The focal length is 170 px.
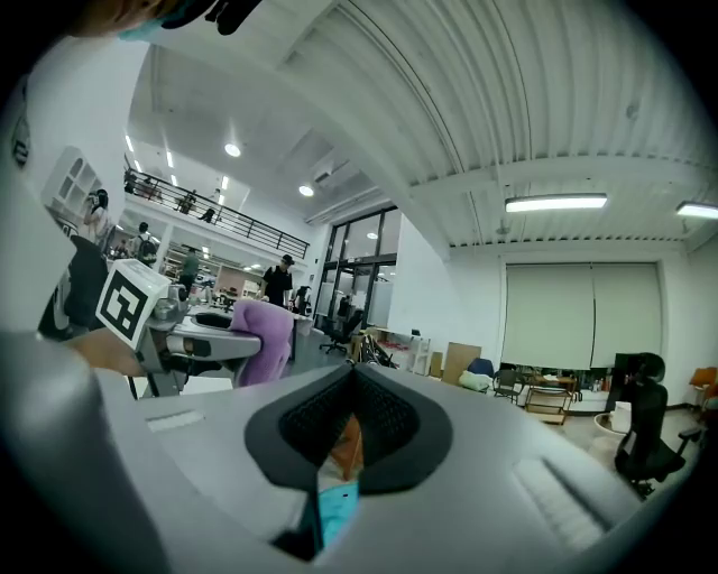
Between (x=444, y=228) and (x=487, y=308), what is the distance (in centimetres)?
165.8

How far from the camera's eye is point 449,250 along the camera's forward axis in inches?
127.26

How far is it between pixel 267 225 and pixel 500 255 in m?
7.271

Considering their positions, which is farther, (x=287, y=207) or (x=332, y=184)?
(x=287, y=207)

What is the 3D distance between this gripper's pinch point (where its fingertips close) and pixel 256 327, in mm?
141

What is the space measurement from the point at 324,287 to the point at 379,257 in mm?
2591

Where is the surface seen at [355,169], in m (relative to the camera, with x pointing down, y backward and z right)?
(-3.212, -4.457, 0.014)

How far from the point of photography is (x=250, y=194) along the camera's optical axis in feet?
18.359

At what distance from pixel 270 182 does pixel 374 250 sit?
4487 mm

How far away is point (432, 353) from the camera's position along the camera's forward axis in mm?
3007

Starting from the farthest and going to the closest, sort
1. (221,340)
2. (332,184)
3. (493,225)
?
(332,184), (493,225), (221,340)

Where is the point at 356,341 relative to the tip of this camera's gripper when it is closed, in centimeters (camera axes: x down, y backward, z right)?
(129.9, -347.3, 4.0)

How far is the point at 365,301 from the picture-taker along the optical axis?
16.197 feet

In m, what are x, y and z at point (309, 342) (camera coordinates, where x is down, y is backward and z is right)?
(1.555, -3.969, -1.124)

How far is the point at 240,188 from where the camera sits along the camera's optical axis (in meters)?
5.605

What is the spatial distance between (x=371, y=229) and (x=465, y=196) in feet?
12.750

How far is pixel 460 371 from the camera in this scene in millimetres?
2523

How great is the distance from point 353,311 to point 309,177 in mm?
4566

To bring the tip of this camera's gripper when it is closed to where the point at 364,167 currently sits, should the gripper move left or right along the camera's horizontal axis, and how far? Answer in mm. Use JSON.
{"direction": "right", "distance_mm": 103}

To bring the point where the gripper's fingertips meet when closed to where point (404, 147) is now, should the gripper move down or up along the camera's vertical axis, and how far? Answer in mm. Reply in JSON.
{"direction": "up", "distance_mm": 1407}

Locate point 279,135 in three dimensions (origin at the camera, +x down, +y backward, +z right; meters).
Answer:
(-3.744, -3.383, -1.931)

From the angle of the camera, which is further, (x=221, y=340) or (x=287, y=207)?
(x=287, y=207)

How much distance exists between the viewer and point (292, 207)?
6.822m

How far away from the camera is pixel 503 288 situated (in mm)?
2465

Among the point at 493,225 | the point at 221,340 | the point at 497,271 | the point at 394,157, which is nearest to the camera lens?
the point at 221,340

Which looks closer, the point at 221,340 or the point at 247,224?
the point at 221,340

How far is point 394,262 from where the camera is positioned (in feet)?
15.018
